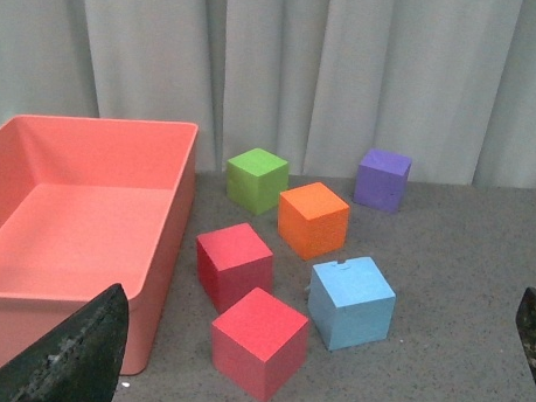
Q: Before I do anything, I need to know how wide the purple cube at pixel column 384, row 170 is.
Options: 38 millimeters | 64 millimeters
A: 64 millimeters
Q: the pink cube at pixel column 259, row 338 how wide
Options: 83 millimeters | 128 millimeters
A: 83 millimeters
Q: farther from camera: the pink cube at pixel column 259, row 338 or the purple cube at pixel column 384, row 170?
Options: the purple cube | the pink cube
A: the purple cube
